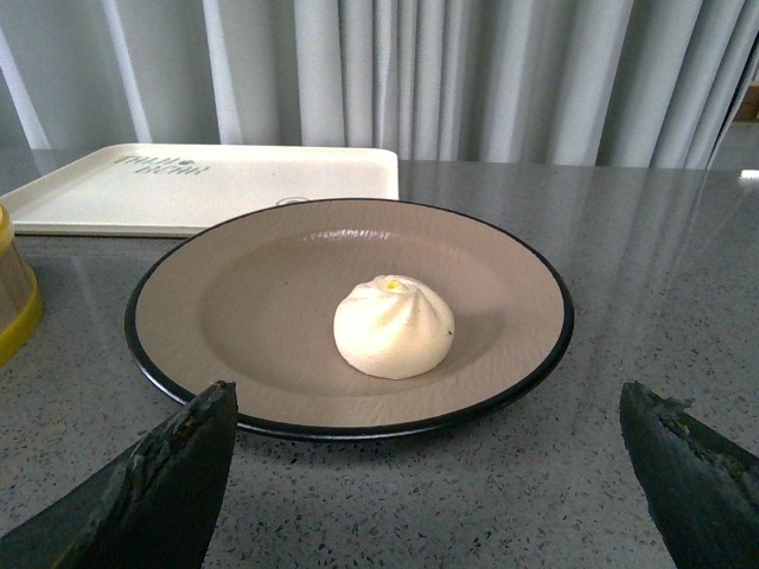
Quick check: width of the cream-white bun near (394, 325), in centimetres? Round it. 6 cm
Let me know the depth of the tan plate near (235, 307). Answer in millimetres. 262 mm
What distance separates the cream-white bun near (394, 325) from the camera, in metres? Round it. 0.21 m
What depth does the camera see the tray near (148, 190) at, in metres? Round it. 0.51 m
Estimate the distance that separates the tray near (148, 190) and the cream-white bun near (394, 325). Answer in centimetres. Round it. 41 cm
